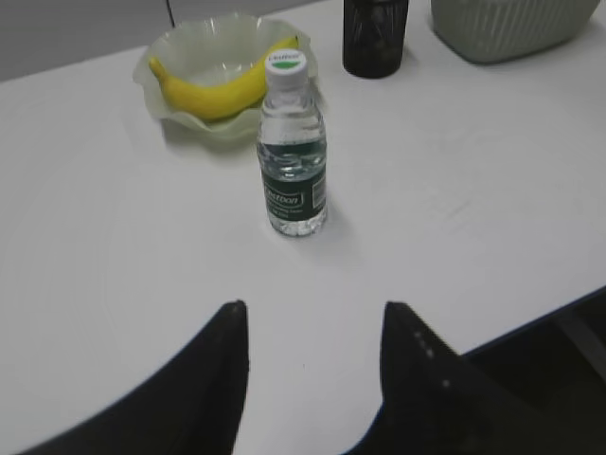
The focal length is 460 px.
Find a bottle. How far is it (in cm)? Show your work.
Pixel: (291, 144)
Opposite edges: (258, 143), (326, 143)
Apparent span = 326 − 258 = 68 px
Actual span ≈ 5.5 cm
Distance from the camera = focal length × actual span / apparent span = 460 × 5.5 / 68 = 37.2 cm
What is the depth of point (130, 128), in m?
0.559
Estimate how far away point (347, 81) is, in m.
0.601
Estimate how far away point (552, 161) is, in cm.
49.4
